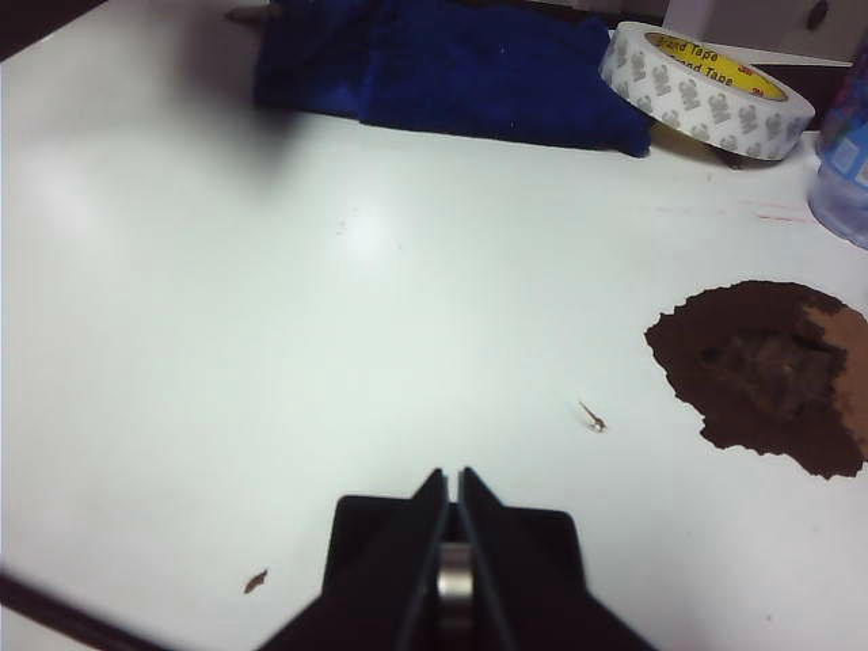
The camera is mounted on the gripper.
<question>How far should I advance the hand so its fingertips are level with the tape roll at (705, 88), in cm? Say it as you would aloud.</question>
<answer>twenty-five centimetres</answer>
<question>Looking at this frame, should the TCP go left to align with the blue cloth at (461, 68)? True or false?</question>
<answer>false</answer>
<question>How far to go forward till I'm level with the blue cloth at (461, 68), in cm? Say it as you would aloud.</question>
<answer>thirty centimetres</answer>
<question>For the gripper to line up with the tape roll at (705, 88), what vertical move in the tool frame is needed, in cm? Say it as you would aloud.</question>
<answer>up two centimetres</answer>
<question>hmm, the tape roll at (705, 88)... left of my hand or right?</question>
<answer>right</answer>
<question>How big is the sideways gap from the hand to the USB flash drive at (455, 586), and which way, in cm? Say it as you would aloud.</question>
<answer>right one centimetre</answer>
